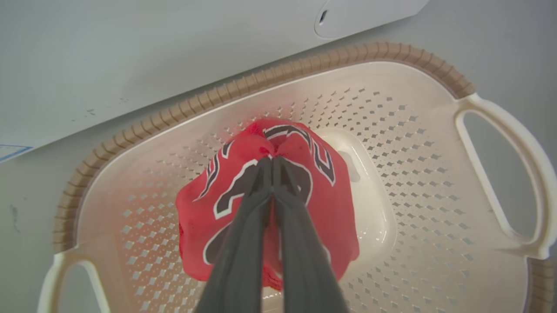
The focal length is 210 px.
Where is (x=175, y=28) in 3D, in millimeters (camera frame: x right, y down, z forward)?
(-83, -99, 171)

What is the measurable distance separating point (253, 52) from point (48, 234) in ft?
1.336

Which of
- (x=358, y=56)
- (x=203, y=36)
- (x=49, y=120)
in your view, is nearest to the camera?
(x=358, y=56)

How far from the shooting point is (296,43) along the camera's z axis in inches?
9.80

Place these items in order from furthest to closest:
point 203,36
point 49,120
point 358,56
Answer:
point 49,120, point 203,36, point 358,56

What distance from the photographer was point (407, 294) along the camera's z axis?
21.6 centimetres

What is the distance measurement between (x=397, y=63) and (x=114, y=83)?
0.862 ft

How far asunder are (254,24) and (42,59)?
0.171 m

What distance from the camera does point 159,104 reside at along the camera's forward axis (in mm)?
292

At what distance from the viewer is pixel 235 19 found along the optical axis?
0.182 meters

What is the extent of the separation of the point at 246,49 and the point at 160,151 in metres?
0.139

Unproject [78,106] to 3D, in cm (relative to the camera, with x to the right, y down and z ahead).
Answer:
(-22.2, -4.9, 23.3)

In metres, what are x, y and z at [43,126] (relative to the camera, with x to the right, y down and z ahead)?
(-0.281, -0.029, 0.245)

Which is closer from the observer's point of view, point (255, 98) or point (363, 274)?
point (255, 98)

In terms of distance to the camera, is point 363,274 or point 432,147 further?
point 363,274

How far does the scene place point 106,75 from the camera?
0.199 metres

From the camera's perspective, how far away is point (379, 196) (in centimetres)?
29.3

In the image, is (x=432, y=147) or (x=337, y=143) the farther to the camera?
(x=337, y=143)

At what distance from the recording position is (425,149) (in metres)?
0.215

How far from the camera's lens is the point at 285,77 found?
14.9 cm

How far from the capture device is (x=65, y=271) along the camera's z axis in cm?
11.3

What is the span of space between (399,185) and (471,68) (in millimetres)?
222

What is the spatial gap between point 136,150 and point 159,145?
0.70 inches
